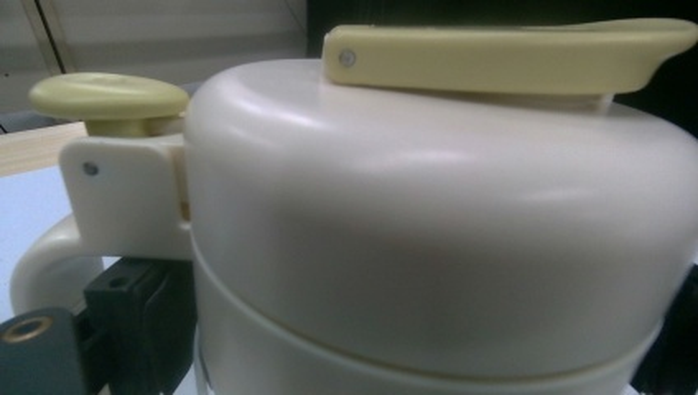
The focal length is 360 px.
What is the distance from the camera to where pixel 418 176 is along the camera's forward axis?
4.4cm

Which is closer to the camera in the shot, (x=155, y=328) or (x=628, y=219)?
(x=628, y=219)

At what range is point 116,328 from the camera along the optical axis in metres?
0.062

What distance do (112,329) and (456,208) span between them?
0.061 m

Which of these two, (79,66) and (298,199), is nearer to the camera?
(298,199)

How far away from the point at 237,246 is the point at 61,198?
21.5 centimetres

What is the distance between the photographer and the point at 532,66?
0.178 feet

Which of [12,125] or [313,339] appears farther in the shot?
[12,125]

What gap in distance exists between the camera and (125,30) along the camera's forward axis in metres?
1.160

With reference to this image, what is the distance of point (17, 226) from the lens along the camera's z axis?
0.607 ft

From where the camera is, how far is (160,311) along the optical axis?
65 mm

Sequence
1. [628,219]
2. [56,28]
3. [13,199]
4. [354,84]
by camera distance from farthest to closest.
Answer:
[56,28]
[13,199]
[354,84]
[628,219]

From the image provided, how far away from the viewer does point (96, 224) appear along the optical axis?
0.068 meters

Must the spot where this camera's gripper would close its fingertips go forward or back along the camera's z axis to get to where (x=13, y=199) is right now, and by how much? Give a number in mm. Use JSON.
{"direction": "forward", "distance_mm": 86}

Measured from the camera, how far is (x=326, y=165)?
45mm

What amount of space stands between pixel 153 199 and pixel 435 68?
0.054 m

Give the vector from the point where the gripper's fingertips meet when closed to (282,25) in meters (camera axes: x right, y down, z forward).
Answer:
(-0.282, -0.710, 1.337)

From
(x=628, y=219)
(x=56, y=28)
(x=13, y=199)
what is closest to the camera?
(x=628, y=219)

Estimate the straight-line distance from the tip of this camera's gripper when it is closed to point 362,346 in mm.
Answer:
65

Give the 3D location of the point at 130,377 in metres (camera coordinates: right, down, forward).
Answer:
(-0.040, 0.033, 0.065)

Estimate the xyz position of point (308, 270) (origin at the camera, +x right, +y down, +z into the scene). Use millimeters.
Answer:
(-5, 10, 48)

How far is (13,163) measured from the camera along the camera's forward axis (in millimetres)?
259

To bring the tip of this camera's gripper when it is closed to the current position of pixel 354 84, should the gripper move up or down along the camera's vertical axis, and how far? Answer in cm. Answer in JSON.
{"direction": "up", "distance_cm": 2.8}

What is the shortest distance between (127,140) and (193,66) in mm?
1467

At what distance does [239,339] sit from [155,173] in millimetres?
32

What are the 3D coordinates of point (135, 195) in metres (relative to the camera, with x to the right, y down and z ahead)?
(-0.039, -0.001, 0.065)

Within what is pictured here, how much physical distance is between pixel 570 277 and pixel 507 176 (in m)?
0.015
